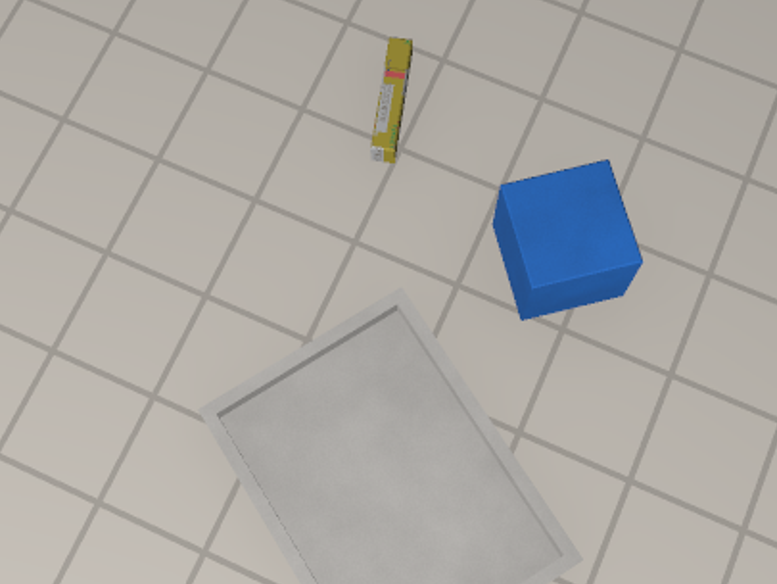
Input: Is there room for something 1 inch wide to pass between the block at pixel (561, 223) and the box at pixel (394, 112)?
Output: yes
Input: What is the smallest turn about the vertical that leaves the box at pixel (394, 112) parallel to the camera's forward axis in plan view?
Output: 10°
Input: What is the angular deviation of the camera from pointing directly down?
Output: 18°
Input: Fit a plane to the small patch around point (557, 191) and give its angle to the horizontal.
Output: 0°
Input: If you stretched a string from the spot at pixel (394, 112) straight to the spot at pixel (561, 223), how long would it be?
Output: 4 inches
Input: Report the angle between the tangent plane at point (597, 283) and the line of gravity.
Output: 0°
